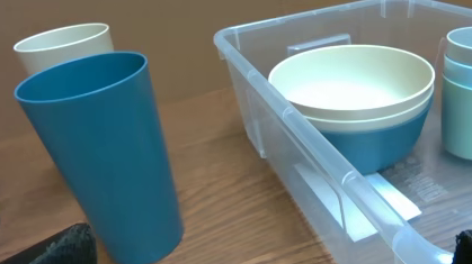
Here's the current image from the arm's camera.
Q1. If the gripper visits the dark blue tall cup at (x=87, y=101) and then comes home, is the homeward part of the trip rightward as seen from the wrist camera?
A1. Yes

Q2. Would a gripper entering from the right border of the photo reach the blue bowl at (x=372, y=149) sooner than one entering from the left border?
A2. Yes

